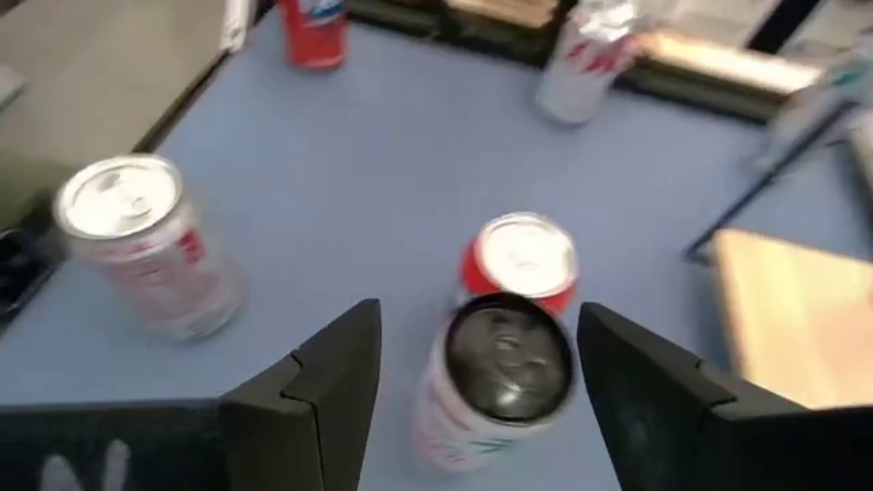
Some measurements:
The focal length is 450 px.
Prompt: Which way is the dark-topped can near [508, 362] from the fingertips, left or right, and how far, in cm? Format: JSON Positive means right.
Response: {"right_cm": 1.5}

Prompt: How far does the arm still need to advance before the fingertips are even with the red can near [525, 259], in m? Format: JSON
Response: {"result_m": 0.129}

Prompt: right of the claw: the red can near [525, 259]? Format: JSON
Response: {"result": true}

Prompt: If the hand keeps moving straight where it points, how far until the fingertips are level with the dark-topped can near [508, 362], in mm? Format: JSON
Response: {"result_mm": 51}

